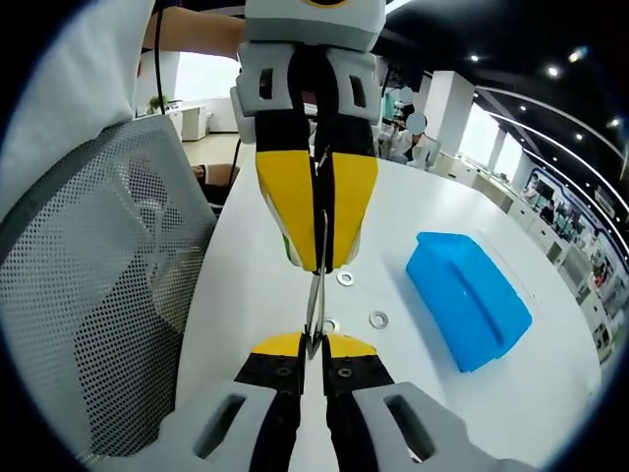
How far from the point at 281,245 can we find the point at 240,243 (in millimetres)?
49

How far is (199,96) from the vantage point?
10.266ft

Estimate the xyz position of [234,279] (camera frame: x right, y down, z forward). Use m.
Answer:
(-0.079, 0.038, 0.187)

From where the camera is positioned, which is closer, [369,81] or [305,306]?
[369,81]

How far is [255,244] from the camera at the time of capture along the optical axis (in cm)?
23.3

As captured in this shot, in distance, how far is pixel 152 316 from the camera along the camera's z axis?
0.132 metres

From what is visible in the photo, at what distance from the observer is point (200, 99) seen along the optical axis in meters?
3.166

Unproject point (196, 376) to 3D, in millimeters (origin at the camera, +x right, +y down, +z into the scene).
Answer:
(-86, 98, 107)

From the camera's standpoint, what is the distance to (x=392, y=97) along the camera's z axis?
4.992 feet

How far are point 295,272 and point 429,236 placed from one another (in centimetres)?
16.4

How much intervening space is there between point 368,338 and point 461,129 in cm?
488.8

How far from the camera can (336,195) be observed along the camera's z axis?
0.077 m

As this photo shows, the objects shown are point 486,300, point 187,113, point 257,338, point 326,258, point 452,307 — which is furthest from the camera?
point 187,113

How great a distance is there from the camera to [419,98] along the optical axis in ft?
11.318

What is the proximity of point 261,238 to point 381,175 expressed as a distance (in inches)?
17.34

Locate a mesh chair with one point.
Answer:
[107,245]

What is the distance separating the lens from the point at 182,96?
300.5cm

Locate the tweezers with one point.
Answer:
[316, 276]
